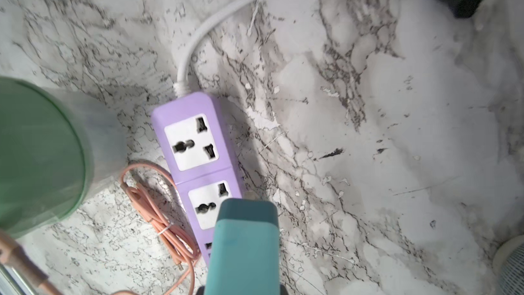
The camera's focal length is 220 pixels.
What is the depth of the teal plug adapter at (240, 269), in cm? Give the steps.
Real size ≈ 2.5 cm
Endpoints: (209, 264), (279, 275)
Size in pixels = √((279 − 209)² + (275 − 264)²) = 71 px
Distance = focal length × real size ÷ size in pixels = 220 × 2.5 ÷ 71 = 7.7 cm
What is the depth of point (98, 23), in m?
0.18
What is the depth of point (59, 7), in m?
0.17
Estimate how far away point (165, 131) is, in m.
0.17
